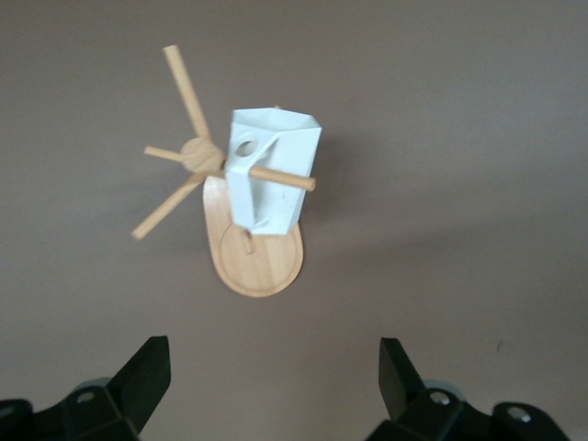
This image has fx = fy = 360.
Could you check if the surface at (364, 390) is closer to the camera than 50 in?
yes
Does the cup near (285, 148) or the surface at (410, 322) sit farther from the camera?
surface at (410, 322)
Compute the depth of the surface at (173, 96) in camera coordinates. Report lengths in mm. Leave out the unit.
525
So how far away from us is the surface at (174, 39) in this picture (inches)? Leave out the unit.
20.4
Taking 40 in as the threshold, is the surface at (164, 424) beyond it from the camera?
no
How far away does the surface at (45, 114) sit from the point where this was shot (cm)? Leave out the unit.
51.9
